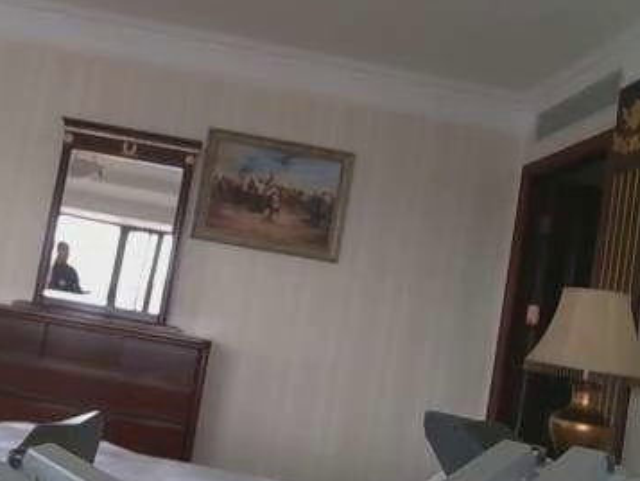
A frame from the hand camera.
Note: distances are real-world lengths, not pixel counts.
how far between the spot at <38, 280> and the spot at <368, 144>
Roughly 1.92 m in a straight line.
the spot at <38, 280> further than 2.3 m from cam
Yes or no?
Yes.
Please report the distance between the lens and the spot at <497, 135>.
I'd estimate 4.13 m.
